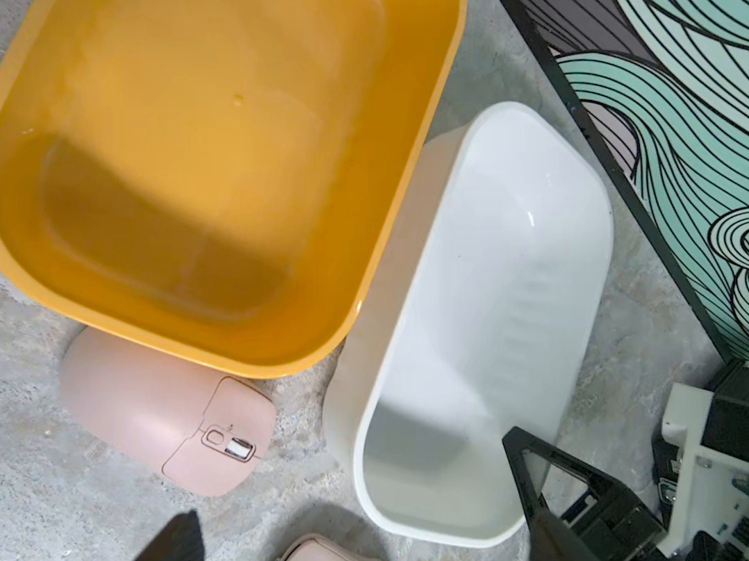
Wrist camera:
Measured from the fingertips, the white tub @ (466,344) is 27.3 cm away.
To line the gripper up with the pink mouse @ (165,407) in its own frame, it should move 9.1 cm left and 6.5 cm down.
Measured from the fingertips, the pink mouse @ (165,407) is 15.3 cm away.
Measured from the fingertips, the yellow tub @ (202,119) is 21.4 cm away.
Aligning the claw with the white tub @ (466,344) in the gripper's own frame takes 7.9 cm right and 12.4 cm down.
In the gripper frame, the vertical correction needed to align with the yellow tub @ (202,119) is 4.1 cm up.
